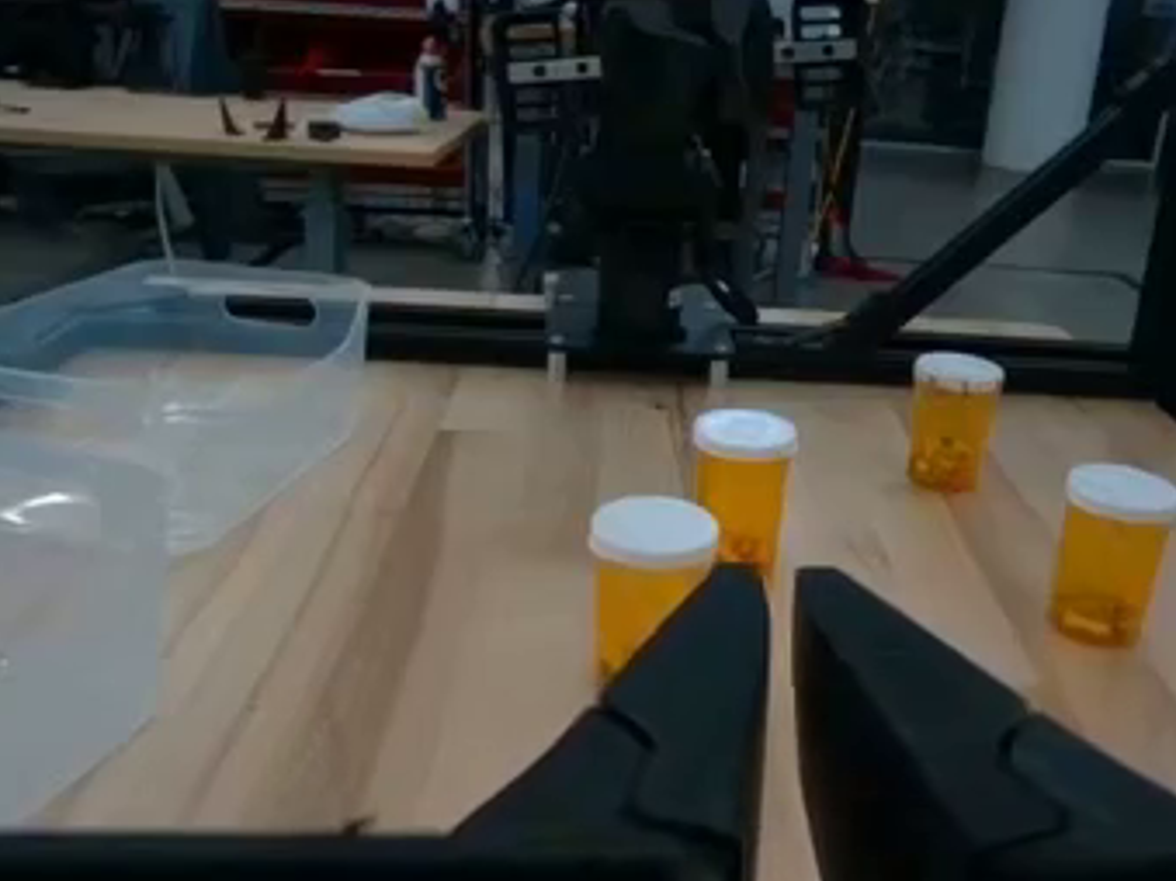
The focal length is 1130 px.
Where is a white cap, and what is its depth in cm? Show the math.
Location: (657, 532)
Endpoints: (591, 532), (716, 532)
Span in the image = 716 − 591 = 125 px
Physical span ≈ 4.3 cm
Depth = focal length × physical span ÷ span in the image = 1130 × 4.3 ÷ 125 = 38.9 cm
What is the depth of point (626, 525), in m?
0.395
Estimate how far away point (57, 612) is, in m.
0.433
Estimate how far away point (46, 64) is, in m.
2.836
